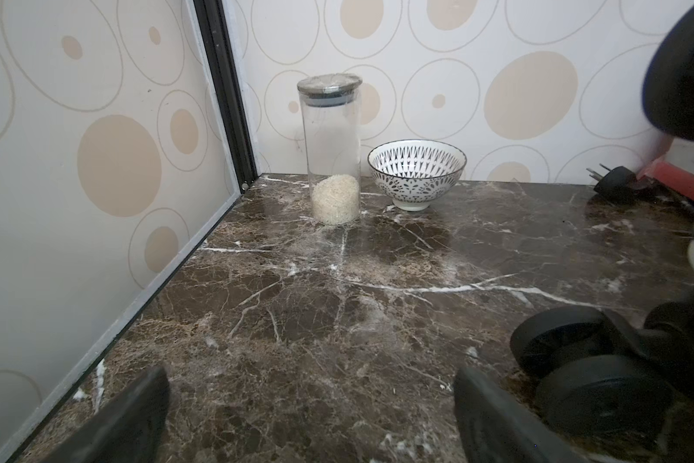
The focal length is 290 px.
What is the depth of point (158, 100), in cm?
36.8
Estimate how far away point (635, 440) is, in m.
0.172
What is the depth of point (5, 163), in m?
0.228
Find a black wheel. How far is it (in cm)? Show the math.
Pixel: (549, 331)
Edges: (518, 362), (585, 306)
Size in pixels = √((585 − 518)² + (362 − 306)²) = 87 px
Actual size ≈ 5.2 cm
Distance from the camera = focal length × actual size / size in pixels = 290 × 5.2 / 87 = 17.3 cm
